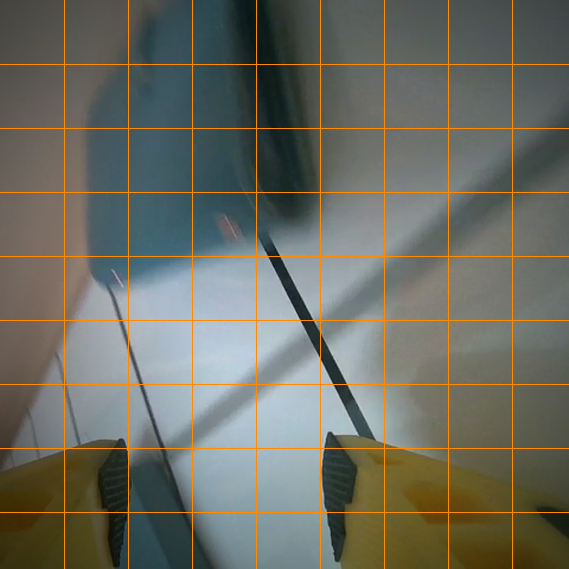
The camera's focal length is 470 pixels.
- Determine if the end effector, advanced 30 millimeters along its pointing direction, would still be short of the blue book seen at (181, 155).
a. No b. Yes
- b. Yes
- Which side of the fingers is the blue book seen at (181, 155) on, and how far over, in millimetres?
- Left: 12 millimeters.
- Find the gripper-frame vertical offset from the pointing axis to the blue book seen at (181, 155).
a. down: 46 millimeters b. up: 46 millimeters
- b. up: 46 millimeters
